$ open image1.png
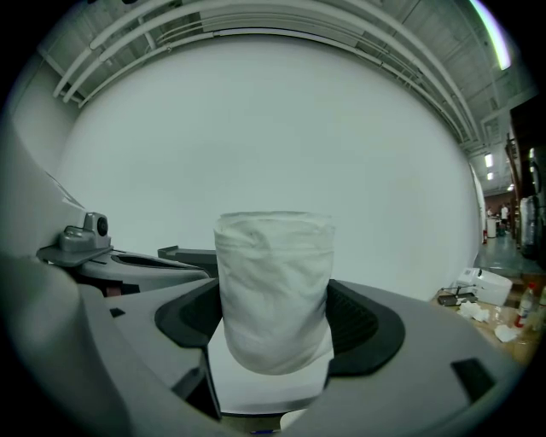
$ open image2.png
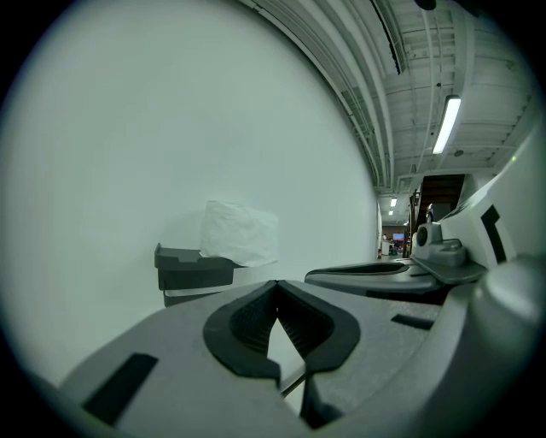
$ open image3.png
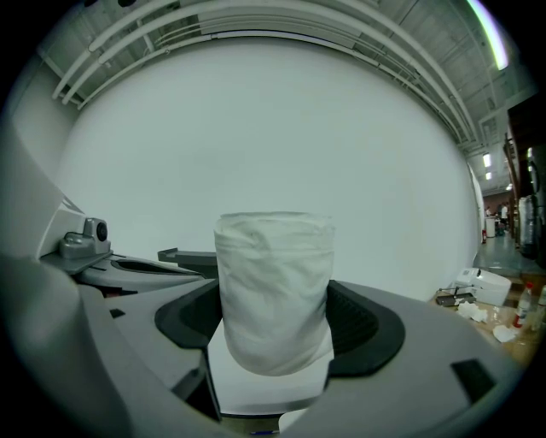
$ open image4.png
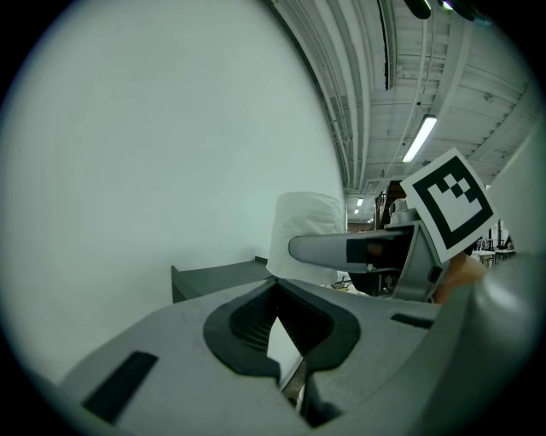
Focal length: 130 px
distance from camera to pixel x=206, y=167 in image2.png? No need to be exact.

Its depth is about 26 cm.

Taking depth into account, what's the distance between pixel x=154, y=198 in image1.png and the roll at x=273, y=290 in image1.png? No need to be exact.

That's roughly 47 cm.

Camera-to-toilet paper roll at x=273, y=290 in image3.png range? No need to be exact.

Looks like 6 cm.

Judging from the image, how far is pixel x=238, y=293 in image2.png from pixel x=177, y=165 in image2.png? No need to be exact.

Roughly 28 cm.

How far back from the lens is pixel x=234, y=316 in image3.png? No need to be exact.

The depth is 6 cm.

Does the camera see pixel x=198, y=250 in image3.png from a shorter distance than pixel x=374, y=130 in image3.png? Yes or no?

Yes.

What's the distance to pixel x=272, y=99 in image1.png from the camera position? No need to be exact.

It's about 40 cm away.

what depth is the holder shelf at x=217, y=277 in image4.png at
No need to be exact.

The holder shelf at x=217, y=277 in image4.png sits about 15 cm away.

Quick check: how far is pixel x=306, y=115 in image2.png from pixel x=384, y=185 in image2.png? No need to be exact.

I get 330 cm.

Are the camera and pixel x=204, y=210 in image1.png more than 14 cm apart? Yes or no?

Yes.

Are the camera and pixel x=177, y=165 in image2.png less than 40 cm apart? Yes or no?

Yes.

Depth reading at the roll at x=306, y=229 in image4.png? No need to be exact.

14 cm.

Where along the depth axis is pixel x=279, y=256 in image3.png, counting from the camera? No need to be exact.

Its depth is about 6 cm.

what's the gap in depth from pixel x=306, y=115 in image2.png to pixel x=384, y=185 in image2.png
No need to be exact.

Depth difference is 203 cm.

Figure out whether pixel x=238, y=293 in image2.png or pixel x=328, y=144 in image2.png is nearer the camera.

Closer: pixel x=238, y=293 in image2.png

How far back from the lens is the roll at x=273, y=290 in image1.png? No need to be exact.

6 cm from the camera.

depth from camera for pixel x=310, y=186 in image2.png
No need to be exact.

About 57 cm from the camera.

